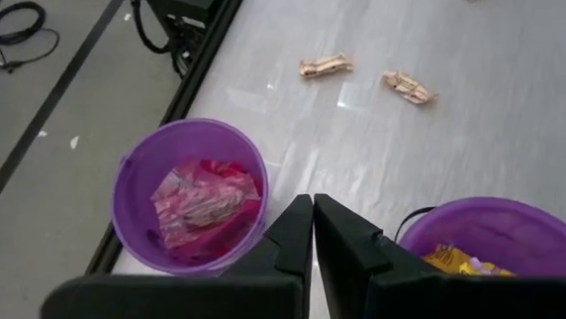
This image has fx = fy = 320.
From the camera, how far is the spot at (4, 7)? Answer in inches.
The spot at (4, 7) sits about 69.1in away.
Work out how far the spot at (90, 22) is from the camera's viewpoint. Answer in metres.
Maybe 1.671m.
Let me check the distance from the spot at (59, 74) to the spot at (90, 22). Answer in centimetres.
Around 33.5cm.
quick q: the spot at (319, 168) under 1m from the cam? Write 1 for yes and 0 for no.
1
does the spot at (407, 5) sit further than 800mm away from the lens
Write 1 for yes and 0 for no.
0
